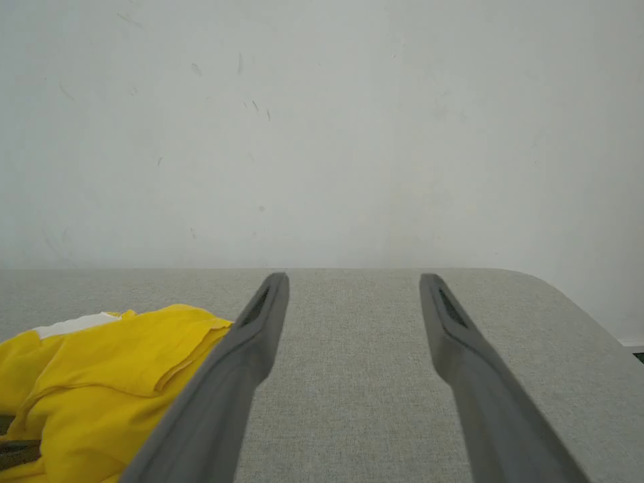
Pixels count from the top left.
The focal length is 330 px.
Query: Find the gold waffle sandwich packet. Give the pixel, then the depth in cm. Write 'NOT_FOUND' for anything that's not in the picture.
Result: NOT_FOUND
Query: Give a pixel on the garment, and its distance along the optical axis in cm. Write 'NOT_FOUND' for anything that's not in the picture.
Result: column 96, row 376, 21.1 centimetres
Query: distance from camera to the spot at pixel column 547, row 314?
Result: around 35.5 centimetres
Query: please estimate depth for the spot at pixel column 325, row 388
Result: around 25.7 centimetres
